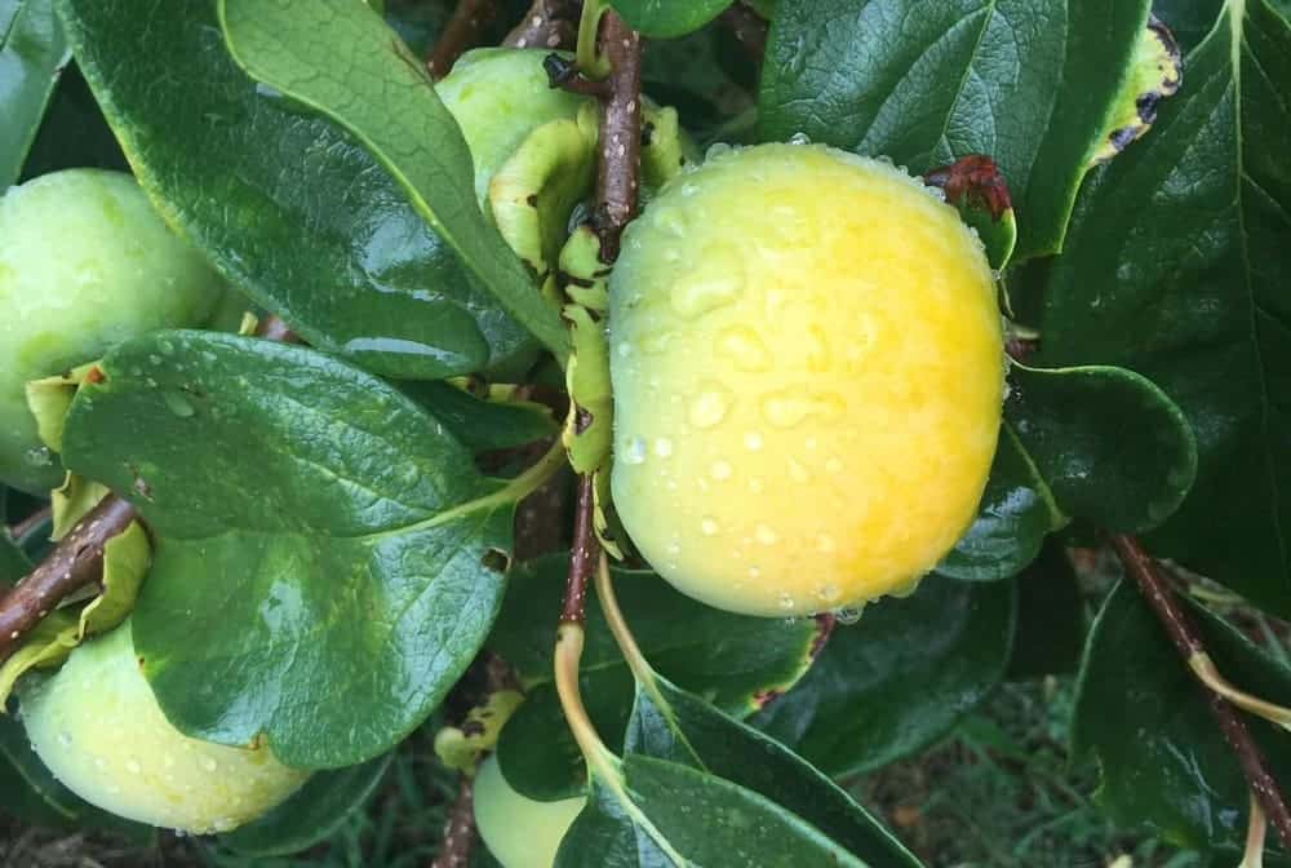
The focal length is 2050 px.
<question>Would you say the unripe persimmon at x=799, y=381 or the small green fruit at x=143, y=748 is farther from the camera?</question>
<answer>small green fruit</answer>
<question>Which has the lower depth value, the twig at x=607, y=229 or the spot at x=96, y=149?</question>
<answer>twig at x=607, y=229</answer>
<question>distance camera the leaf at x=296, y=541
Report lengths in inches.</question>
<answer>12.8</answer>
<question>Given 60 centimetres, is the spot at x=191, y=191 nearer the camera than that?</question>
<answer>Yes.</answer>
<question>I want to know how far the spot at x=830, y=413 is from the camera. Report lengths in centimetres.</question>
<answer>27.7</answer>
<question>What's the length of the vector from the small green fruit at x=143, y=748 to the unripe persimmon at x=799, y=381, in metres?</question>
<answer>0.141</answer>
